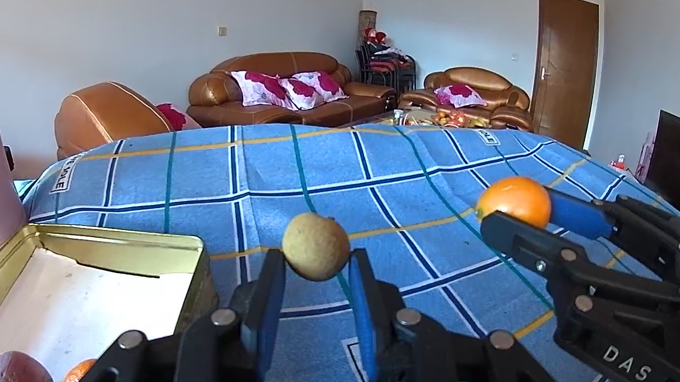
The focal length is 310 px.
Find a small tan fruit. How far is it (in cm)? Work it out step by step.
Position in the image: (315, 241)
Edge pixels: (284, 231), (345, 261)
Apparent size = sqrt((345 - 284)^2 + (261 - 231)^2) = 68 px
Actual size ≈ 2.6 cm
Depth = focal length * actual size / apparent size = 310 * 2.6 / 68 = 11.9 cm
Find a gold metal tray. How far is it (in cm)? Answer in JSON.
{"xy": [121, 251], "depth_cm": 20.8}
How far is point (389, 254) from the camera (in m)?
0.27
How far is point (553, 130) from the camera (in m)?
3.22
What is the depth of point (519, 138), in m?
0.46
